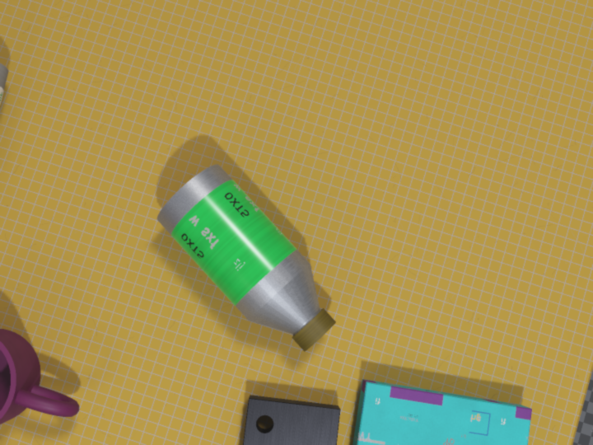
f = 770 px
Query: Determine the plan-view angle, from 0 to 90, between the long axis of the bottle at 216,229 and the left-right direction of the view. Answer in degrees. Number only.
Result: 47
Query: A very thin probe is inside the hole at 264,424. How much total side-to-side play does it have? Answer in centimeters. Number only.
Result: 1.2
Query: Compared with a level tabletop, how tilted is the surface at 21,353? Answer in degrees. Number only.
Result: 88
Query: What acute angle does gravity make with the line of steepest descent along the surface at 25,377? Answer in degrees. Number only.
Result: 2
